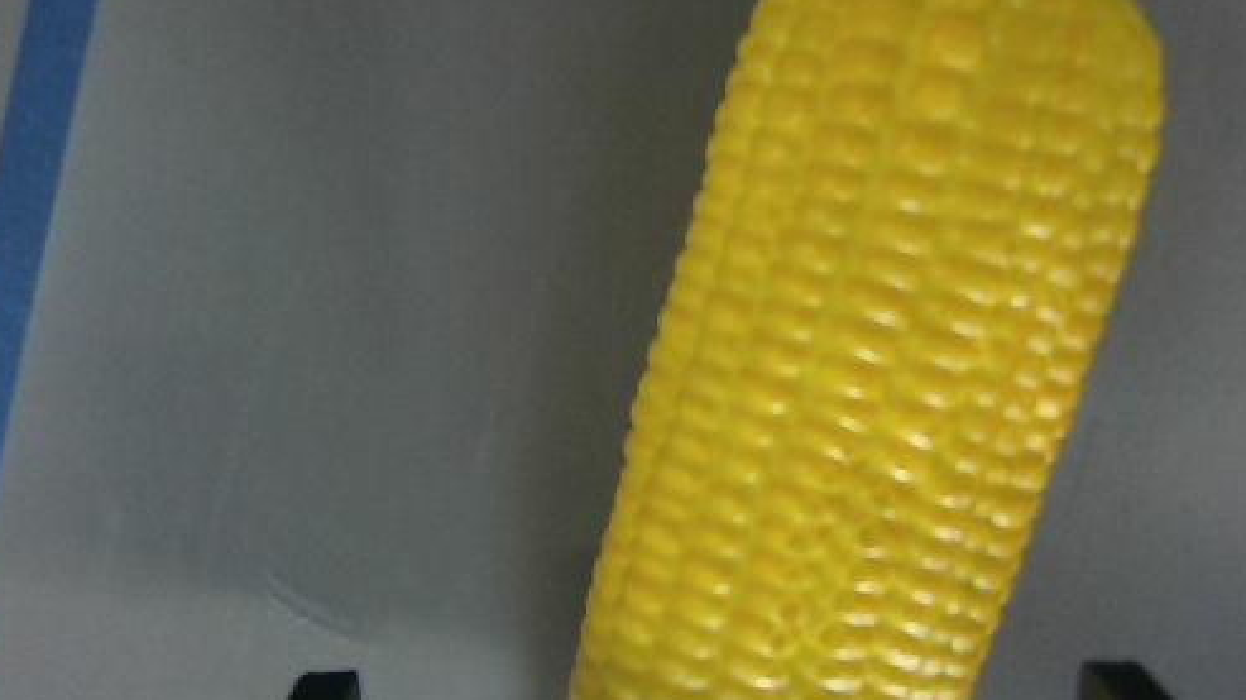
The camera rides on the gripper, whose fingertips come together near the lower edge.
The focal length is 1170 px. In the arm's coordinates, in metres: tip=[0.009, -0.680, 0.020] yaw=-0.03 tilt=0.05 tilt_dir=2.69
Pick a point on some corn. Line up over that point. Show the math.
Corn: pixel (933, 145)
Where the gripper would land: (709, 694)
Offset right in the image ≈ 0.024 m
Offset up in the image ≈ 0.074 m
Image right, in the arm's axes = (cos(yaw), sin(yaw)) = (cos(-0.03), sin(-0.03)) = (1.000, -0.030)
Image up, in the arm's axes = (-sin(yaw), cos(yaw)) = (0.030, 1.000)
Move = offset right * image right + offset up * image up = 0.024 * (1.000, -0.030) + 0.074 * (0.030, 1.000) = (0.026, 0.073) m
Goal = tip + move = (0.009, -0.680) + (0.026, 0.073) = (0.035, -0.607) m
Length of the move = sqrt(0.026^2 + 0.073^2) = 0.077 m
Lined up already (within 0.02 m)? 0.077 >= 0.02, so no
